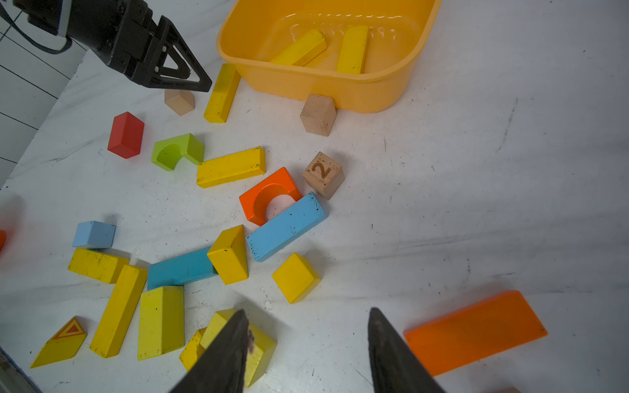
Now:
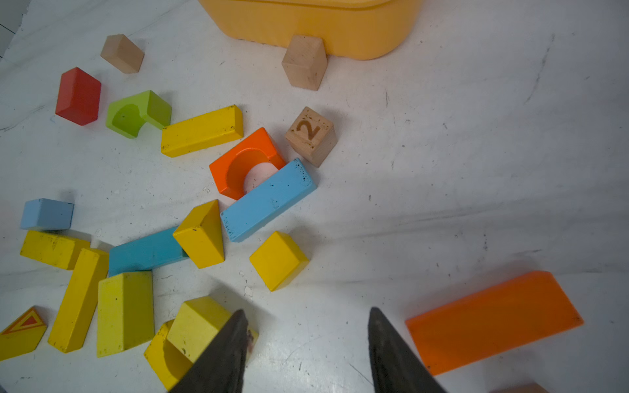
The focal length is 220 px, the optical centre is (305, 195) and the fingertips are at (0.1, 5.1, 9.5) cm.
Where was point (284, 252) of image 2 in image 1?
[302, 270]
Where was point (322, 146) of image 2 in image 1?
[332, 183]
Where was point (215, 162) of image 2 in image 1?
[244, 194]
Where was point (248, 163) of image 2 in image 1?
[270, 195]
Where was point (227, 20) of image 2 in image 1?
[255, 80]
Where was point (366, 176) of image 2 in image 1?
[368, 208]
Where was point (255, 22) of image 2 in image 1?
[279, 84]
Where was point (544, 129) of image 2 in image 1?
[513, 174]
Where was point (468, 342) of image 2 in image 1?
[455, 349]
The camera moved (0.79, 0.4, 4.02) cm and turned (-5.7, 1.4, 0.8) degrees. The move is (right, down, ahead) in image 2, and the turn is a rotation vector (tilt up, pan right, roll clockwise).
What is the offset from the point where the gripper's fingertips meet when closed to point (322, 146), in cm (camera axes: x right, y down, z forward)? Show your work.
In image 1: (332, 183)
Lens distortion: small, but non-square pixels can throw off triangulation
Depth ≈ 18.1 cm
Right of the camera ≈ 1.4 cm
Down from the camera ≈ -3.8 cm
From the fingertips = (right, down, depth) - fingertips = (1.4, -3.8, 18.1) - (0.1, 5.1, 9.5) = (1.3, -8.9, 8.6) cm
Between the fingers? no
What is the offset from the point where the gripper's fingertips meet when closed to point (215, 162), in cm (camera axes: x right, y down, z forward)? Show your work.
In image 1: (244, 194)
Lens distortion: small
Corrected for the turn = (244, 194) rotated by (5.7, -1.4, -0.8) degrees = (238, 173)
Shift in x = 238 - 215 = 23 px
Pixels from centre = 238 - 305 = -67 px
Depth = (focal length × move right - pixels from centre × move ahead) / shift = (220 × 0.79 - (-67) × 4.02) / 23 = (173.8 - (-269.34)) / 23 = 443.14 / 23 = 19.3 cm
Right of the camera ≈ -7.9 cm
Down from the camera ≈ -2.7 cm
From the fingertips = (right, down, depth) - fingertips = (-7.9, -2.7, 19.3) - (0.1, 5.1, 9.5) = (-8.0, -7.8, 9.8) cm
Between the fingers? no
